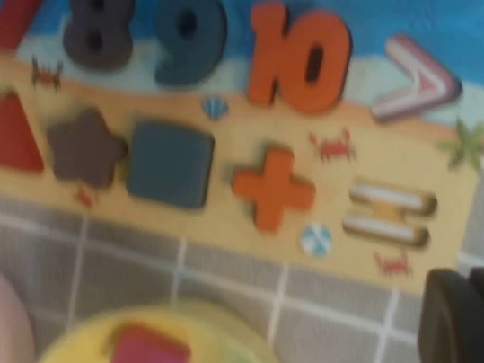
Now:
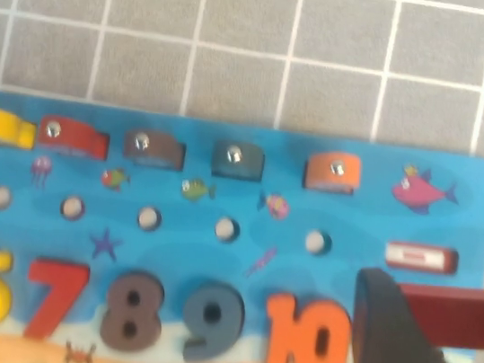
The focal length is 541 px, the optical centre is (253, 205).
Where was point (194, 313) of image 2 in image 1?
[166, 22]
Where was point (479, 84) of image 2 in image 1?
out of view
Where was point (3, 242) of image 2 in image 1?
out of view
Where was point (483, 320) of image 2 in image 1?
out of view
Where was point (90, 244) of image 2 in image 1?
out of view
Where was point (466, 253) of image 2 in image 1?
out of view
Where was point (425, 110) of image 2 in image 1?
out of view
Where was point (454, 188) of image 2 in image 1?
out of view
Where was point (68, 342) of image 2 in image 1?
[34, 59]
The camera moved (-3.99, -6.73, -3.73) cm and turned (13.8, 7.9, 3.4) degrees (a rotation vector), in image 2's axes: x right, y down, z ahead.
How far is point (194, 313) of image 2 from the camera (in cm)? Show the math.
Same point in image 1: (166, 22)
Lens distortion: small
Corrected for the turn = (166, 22) rotated by (-13.8, -7.9, -3.4) degrees = (86, 163)
Parallax in y = 163 − 313 = -150 px
Pixels from centre = 163 − 205 = -42 px
Depth = (focal length × move down − pixels from centre × move ahead) / parallax = (541 × (-6.73) − (-42) × (-3.73)) / (-150) = (-3640.93 − 156.66) / (-150) = -3797.59 / (-150) = 25.3 cm
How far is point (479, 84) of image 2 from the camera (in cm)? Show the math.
Same point in image 1: out of view, so can't triangulate
Depth by eye ≈ 27.1 cm
